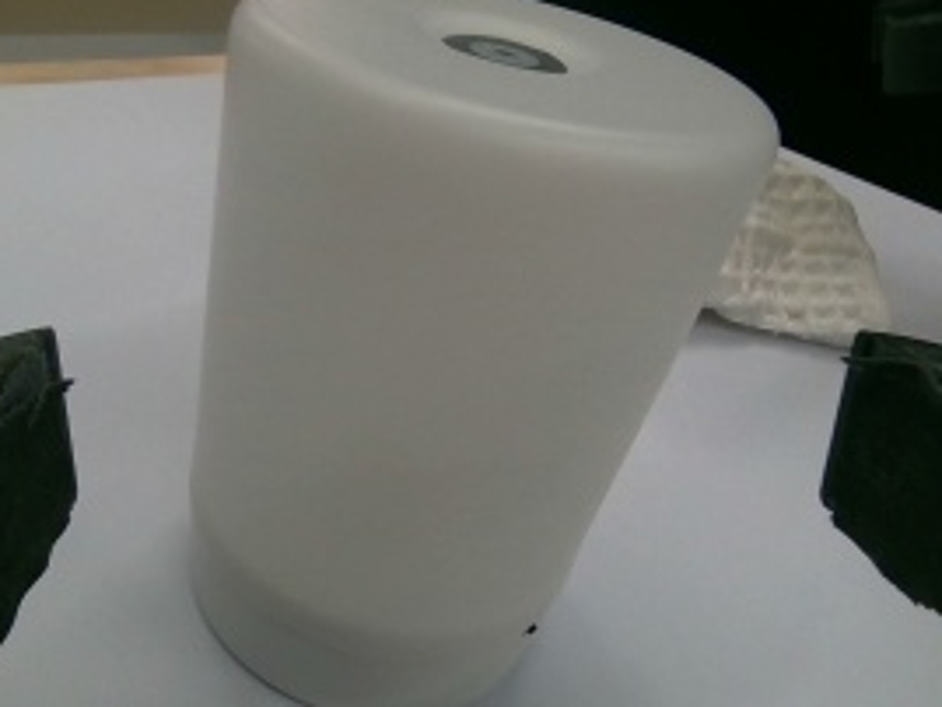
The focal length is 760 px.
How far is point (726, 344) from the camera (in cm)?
29.8
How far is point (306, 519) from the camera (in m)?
0.126
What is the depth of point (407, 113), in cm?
9.1
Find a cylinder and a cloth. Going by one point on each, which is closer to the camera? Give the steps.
Cylinder: pixel (449, 344), depth ≈ 10.3 cm
Cloth: pixel (800, 253), depth ≈ 31.3 cm
Comparison: 10.3 < 31.3
Answer: cylinder
